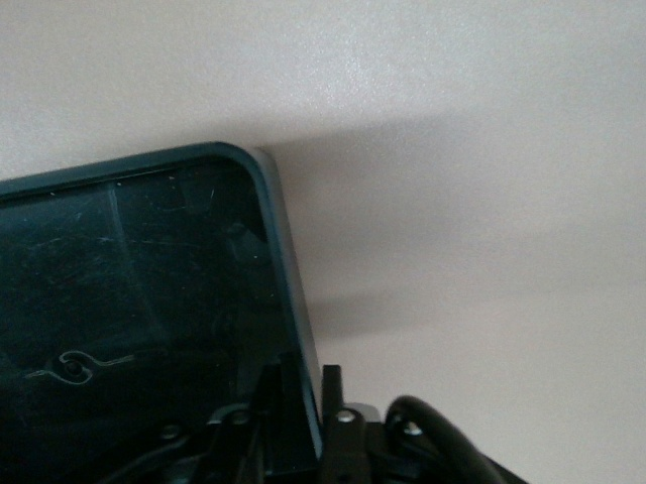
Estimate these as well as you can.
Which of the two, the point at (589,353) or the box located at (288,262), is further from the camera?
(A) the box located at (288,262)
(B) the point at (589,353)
B
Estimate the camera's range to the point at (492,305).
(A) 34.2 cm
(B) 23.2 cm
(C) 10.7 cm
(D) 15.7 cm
B
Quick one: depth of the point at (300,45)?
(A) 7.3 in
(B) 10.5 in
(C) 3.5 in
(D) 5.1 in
A
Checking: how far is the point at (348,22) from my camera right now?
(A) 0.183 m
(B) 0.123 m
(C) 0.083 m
A
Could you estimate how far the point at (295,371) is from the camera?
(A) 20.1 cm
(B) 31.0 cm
A
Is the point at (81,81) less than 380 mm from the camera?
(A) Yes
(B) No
A
